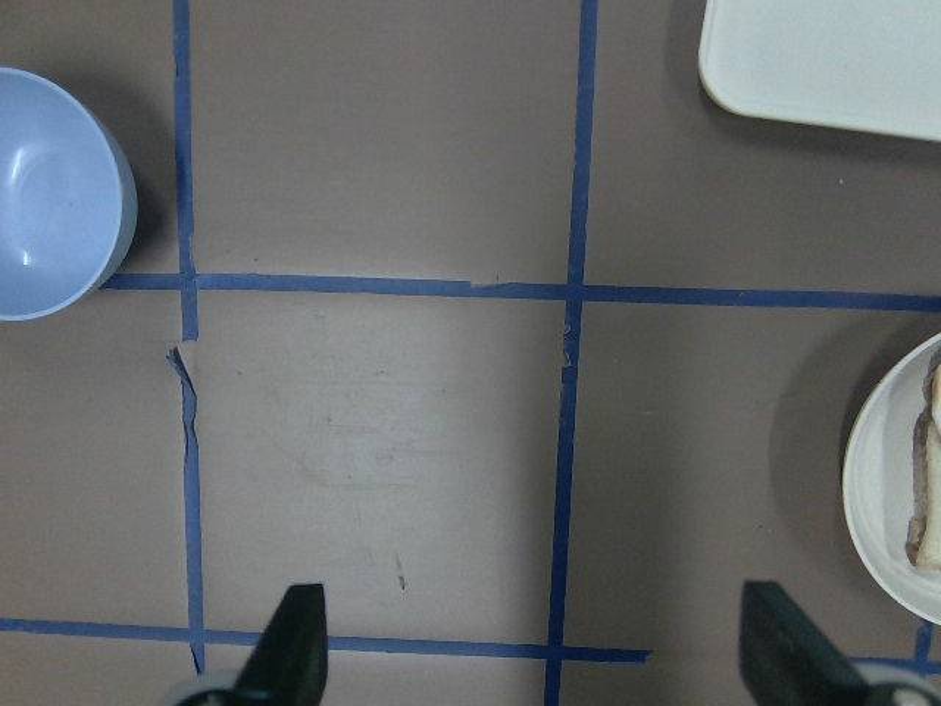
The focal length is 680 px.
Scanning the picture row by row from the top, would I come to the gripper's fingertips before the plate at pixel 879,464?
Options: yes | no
no
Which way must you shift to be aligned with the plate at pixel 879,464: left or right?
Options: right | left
right
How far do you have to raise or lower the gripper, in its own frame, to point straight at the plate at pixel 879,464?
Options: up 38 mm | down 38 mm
down 38 mm
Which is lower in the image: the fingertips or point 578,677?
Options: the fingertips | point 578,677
point 578,677
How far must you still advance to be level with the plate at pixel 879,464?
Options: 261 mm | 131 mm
261 mm
